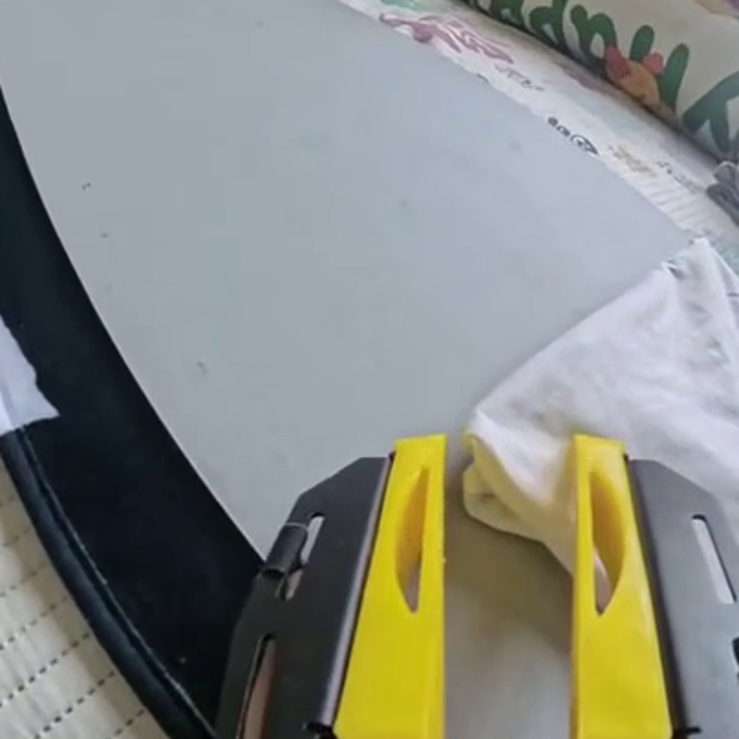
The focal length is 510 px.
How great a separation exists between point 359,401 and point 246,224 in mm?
137

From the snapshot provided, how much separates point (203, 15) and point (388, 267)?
20.53 inches

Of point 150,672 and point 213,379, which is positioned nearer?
point 150,672

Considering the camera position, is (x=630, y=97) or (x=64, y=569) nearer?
(x=64, y=569)

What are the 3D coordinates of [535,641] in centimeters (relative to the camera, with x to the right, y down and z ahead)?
(5.7, 9.9, 16.3)

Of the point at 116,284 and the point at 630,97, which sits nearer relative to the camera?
the point at 116,284

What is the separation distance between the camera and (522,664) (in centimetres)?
15.7

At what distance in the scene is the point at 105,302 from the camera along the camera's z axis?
23.9cm

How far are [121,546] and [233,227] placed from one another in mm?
186

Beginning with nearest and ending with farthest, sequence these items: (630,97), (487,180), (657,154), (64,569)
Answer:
1. (64,569)
2. (487,180)
3. (657,154)
4. (630,97)

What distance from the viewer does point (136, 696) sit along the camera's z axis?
146 mm

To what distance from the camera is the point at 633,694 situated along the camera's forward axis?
55mm

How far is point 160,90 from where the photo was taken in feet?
1.30

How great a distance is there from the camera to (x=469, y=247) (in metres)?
0.34

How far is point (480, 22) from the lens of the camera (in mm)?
1054

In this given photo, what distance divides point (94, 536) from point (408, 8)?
3.567ft

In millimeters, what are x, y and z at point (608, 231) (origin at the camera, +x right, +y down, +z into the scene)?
(208, -130, 422)

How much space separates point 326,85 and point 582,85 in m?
0.70

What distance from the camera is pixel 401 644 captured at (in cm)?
7.1

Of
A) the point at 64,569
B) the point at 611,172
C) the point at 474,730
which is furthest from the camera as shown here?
the point at 611,172

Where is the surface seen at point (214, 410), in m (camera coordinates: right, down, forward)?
(-0.065, 0.016, 0.214)

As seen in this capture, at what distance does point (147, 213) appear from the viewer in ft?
0.94

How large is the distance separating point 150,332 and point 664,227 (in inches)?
19.42
